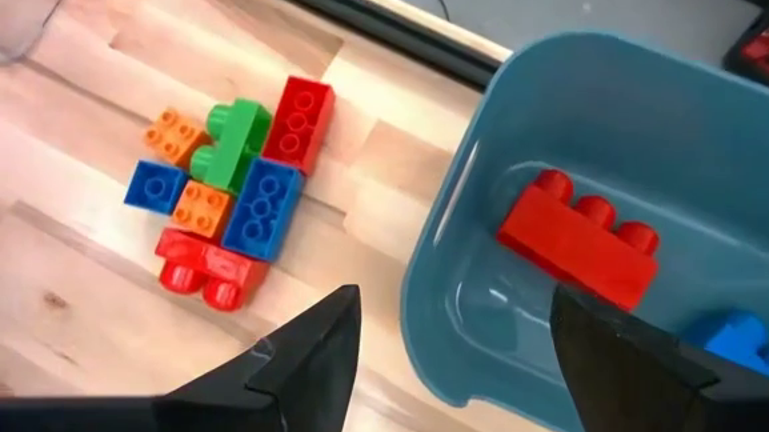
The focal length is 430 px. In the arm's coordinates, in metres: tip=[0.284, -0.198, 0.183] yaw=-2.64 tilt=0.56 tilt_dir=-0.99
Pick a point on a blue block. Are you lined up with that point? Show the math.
Blue block: at (740, 335)
Going straight down, the gripper lands at: (454, 314)
Error right in the picture ~ 0.176 m
Error up in the picture ~ -0.012 m
Picture right, in the arm's axes = (cos(yaw), sin(yaw)) = (cos(-2.64), sin(-2.64)) = (-0.877, -0.481)
Picture up, in the arm's axes = (-sin(yaw), cos(yaw)) = (0.481, -0.877)
Move = error right * picture right + error up * picture up = 0.176 * (-0.877, -0.481) + (-0.012) * (0.481, -0.877) = (-0.160, -0.074) m
New position = tip + move = (0.284, -0.198) + (-0.160, -0.074) = (0.124, -0.272) m
Distance to move = sqrt((-0.160)**2 + (-0.074)**2) = 0.176 m
Lined up (within 0.02 m)? 0.176 >= 0.02, so no
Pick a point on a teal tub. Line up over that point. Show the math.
Teal tub: at (467, 264)
Going straight down, the gripper lands at: (454, 314)
Error right in the picture ~ 0.010 m
Error up in the picture ~ 0.035 m
Picture right, in the arm's axes = (cos(yaw), sin(yaw)) = (cos(-2.64), sin(-2.64)) = (-0.877, -0.481)
Picture up, in the arm's axes = (-sin(yaw), cos(yaw)) = (0.481, -0.877)
Move = error right * picture right + error up * picture up = 0.010 * (-0.877, -0.481) + 0.035 * (0.481, -0.877) = (0.008, -0.036) m
New position = tip + move = (0.284, -0.198) + (0.008, -0.036) = (0.292, -0.234) m
Distance to move = sqrt(0.008**2 + (-0.036)**2) = 0.037 m
Already lined up (within 0.02 m)? 0.037 >= 0.02, so no
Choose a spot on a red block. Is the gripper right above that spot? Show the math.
Red block: at (580, 243)
Going straight down, the gripper lands at: (454, 314)
Error right in the picture ~ 0.079 m
Error up in the picture ~ 0.044 m
Picture right, in the arm's axes = (cos(yaw), sin(yaw)) = (cos(-2.64), sin(-2.64)) = (-0.877, -0.481)
Picture up, in the arm's axes = (-sin(yaw), cos(yaw)) = (0.481, -0.877)
Move = error right * picture right + error up * picture up = 0.079 * (-0.877, -0.481) + 0.044 * (0.481, -0.877) = (-0.048, -0.077) m
New position = tip + move = (0.284, -0.198) + (-0.048, -0.077) = (0.236, -0.275) m
Distance to move = sqrt((-0.048)**2 + (-0.077)**2) = 0.091 m
Lined up (within 0.02 m)? 0.091 >= 0.02, so no
